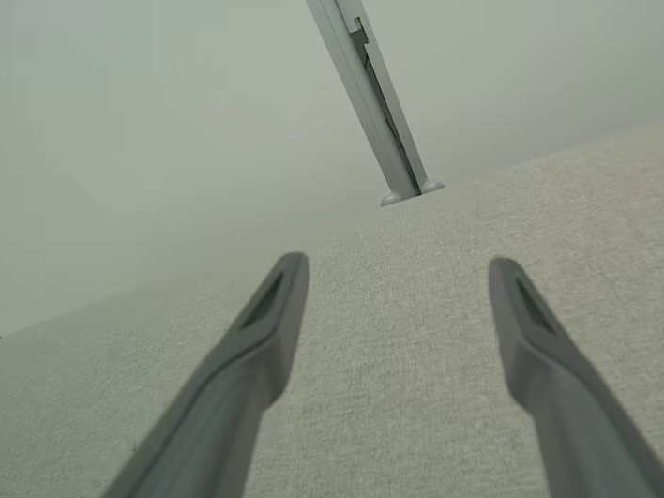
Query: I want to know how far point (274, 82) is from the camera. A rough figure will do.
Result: 665 mm
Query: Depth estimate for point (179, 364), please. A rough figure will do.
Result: 344 mm
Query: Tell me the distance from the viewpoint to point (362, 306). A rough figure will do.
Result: 301 mm
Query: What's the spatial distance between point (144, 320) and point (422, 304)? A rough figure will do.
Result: 281 mm
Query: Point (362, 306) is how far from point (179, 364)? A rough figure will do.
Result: 141 mm
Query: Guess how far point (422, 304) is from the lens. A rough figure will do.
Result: 274 mm
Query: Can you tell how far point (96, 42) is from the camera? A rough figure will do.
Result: 688 mm
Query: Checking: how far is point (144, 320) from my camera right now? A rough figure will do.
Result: 444 mm
